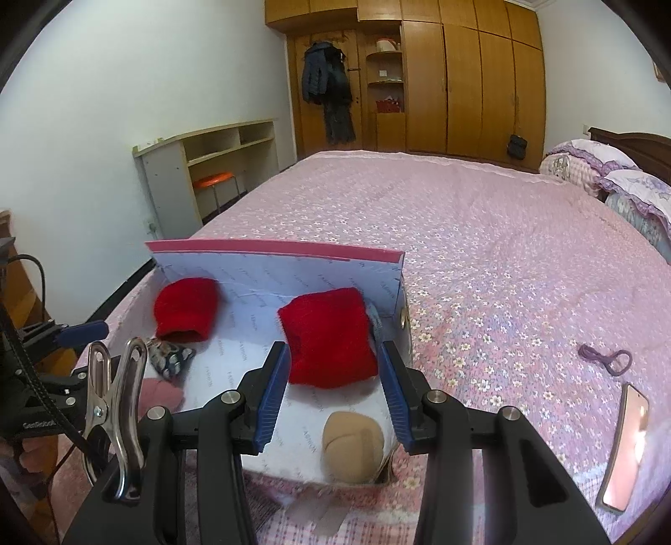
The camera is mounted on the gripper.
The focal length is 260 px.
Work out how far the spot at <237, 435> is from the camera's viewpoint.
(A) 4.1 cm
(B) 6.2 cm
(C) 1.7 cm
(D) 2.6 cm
B
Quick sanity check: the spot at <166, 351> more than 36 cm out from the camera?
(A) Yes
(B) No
B
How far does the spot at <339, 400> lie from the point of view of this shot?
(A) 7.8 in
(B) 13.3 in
A
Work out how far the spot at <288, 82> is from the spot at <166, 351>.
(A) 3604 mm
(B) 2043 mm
A
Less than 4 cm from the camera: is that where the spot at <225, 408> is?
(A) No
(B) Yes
A
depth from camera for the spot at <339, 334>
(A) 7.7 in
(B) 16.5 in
A
